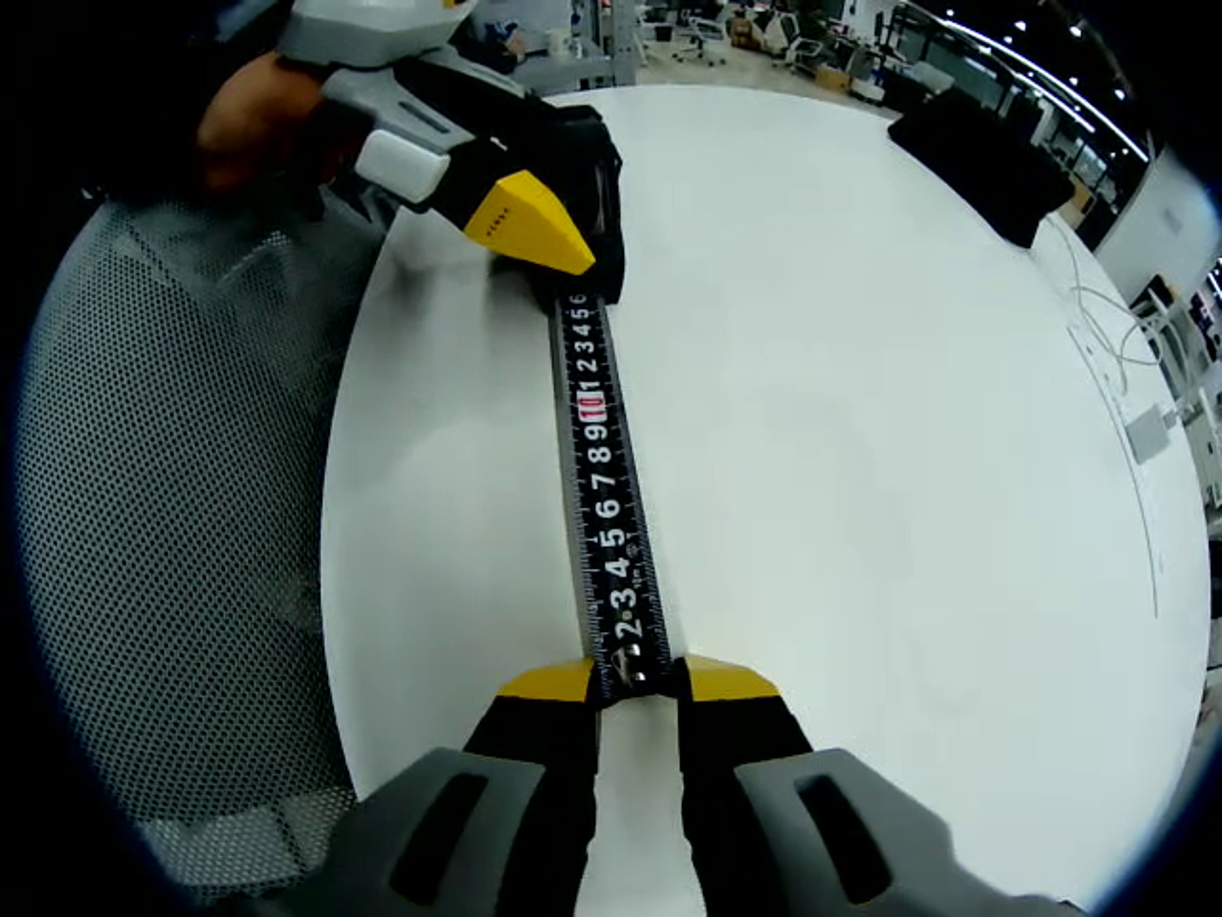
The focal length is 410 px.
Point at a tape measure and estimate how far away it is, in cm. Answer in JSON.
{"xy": [613, 558], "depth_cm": 12.7}
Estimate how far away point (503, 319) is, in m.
0.180
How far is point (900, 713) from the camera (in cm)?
11.0
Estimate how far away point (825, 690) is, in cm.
11.7
